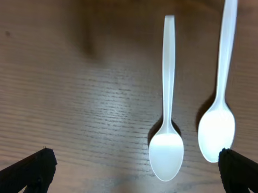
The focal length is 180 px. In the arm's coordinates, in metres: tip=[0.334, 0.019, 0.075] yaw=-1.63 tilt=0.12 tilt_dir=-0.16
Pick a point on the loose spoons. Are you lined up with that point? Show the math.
Loose spoons: pixel (166, 152)
Spot straight below the gripper: (133, 101)
Offset right in the image ≈ 0.036 m
Offset up in the image ≈ -0.053 m
Image right, in the arm's axes = (cos(yaw), sin(yaw)) = (cos(-1.63), sin(-1.63)) = (-0.059, -0.998)
Image up, in the arm's axes = (-sin(yaw), cos(yaw)) = (0.998, -0.059)
Move = offset right × image right + offset up × image up = 0.036 × (-0.059, -0.998) + (-0.053) × (0.998, -0.059) = (-0.055, -0.033) m
Goal = tip + move = (0.334, 0.019) + (-0.055, -0.033) = (0.279, -0.014) m
Length of the move = √((-0.055)² + (-0.033)²) = 0.064 m
Lined up (within 0.02 m)? 0.064 ≥ 0.02, so no
